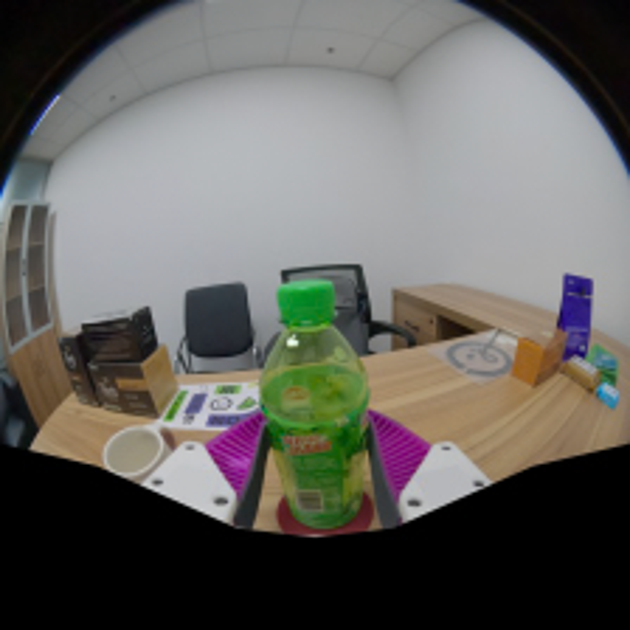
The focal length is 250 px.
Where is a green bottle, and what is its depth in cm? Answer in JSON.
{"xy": [313, 386], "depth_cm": 10.2}
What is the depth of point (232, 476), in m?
0.075
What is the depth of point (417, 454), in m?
0.086
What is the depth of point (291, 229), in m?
1.493
